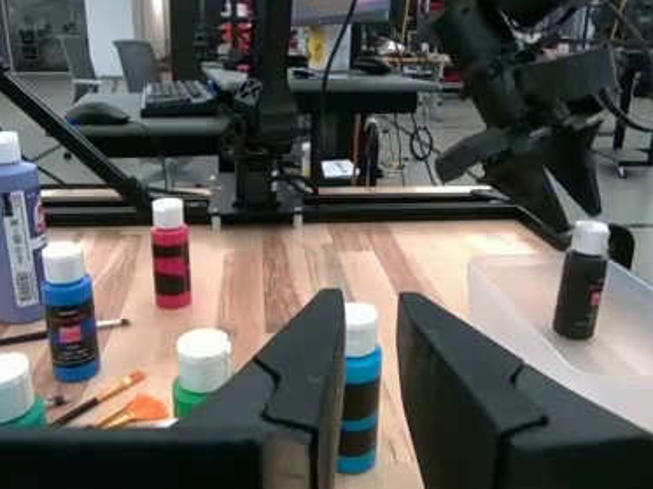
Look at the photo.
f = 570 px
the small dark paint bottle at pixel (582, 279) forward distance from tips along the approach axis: 33.0 cm
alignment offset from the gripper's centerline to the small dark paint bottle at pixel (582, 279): right: 21.0 cm, down: 16.0 cm
